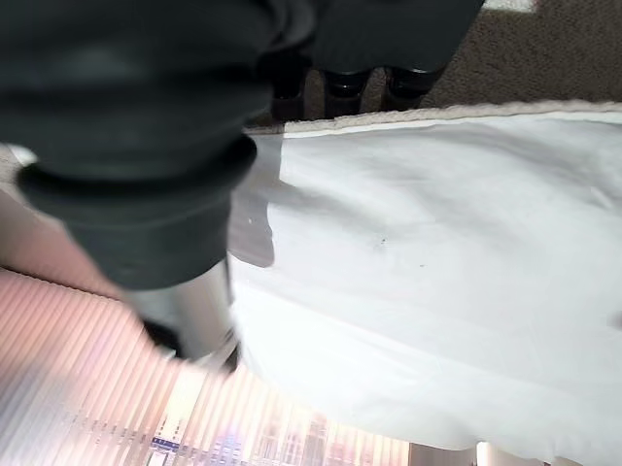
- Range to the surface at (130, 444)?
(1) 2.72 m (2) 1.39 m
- (2) 1.39 m
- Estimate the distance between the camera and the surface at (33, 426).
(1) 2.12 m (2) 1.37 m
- (2) 1.37 m
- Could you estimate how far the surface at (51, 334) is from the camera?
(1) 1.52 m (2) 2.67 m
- (1) 1.52 m
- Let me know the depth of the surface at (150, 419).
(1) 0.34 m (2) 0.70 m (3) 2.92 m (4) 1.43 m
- (4) 1.43 m
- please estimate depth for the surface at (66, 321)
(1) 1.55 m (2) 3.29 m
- (1) 1.55 m
